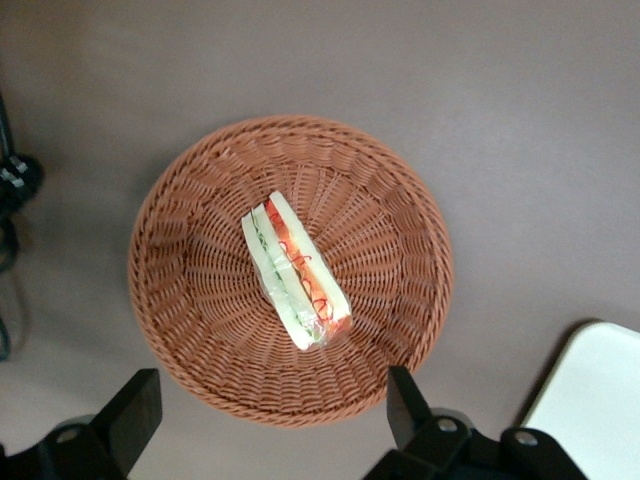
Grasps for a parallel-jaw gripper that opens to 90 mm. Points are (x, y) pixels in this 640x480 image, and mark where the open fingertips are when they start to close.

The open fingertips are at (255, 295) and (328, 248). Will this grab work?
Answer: Yes

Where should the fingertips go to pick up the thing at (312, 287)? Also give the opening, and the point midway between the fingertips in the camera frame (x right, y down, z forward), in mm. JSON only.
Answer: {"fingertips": [[252, 302], [339, 252]], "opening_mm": 87, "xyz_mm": [-23, 28, 334]}

